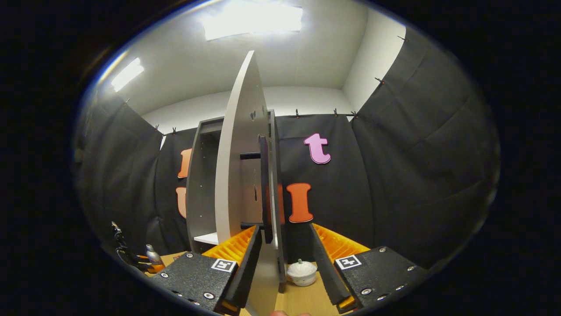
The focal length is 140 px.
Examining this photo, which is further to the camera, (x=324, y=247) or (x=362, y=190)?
(x=362, y=190)

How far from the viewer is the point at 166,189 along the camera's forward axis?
31.55 inches

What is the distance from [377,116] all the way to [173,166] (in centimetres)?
159.4

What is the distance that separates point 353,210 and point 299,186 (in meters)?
0.410

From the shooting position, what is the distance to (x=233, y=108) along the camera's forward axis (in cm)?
17.0

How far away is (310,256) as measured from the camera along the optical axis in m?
0.698

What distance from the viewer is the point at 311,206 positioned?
82.8 centimetres

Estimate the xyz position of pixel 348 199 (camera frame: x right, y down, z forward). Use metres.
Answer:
(0.440, 0.279, 0.817)

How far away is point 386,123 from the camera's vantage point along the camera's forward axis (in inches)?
27.36

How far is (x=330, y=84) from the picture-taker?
6.158 ft

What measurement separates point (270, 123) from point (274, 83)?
68.66 inches

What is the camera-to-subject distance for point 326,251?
81 millimetres

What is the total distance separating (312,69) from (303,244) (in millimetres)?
2286

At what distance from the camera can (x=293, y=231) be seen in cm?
77.3

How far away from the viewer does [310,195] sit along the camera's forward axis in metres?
0.854

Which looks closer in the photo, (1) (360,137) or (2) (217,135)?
(2) (217,135)

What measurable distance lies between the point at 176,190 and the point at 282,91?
1960mm

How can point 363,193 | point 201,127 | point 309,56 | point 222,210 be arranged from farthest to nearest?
point 309,56 → point 363,193 → point 201,127 → point 222,210

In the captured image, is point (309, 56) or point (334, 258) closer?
point (334, 258)

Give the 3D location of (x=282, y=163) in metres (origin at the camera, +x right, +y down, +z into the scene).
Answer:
(0.009, 0.015, 0.933)

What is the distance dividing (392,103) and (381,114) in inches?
5.14

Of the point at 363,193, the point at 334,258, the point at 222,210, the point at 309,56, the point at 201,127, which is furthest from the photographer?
the point at 309,56

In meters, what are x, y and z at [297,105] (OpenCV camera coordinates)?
(0.218, -0.842, 1.742)
